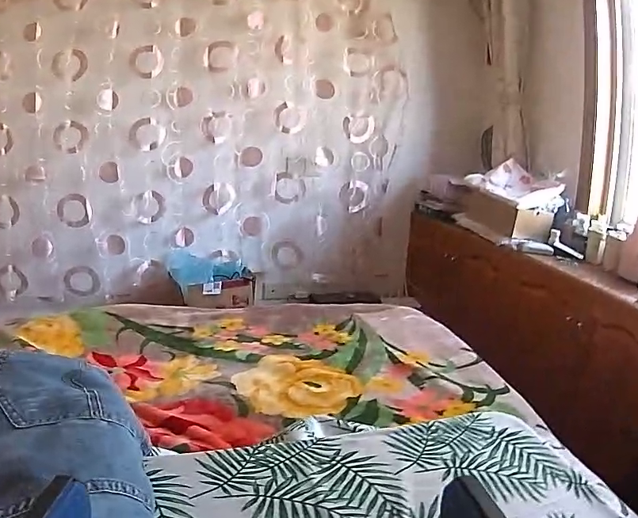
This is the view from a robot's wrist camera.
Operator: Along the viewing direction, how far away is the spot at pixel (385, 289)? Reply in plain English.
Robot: Roughly 2.36m from the viewpoint.
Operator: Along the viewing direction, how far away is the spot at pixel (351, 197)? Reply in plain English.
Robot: Roughly 2.22m from the viewpoint.
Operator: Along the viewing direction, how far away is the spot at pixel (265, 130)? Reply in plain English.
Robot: Roughly 2.04m from the viewpoint.
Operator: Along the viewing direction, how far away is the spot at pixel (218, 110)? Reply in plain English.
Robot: Roughly 1.96m from the viewpoint.
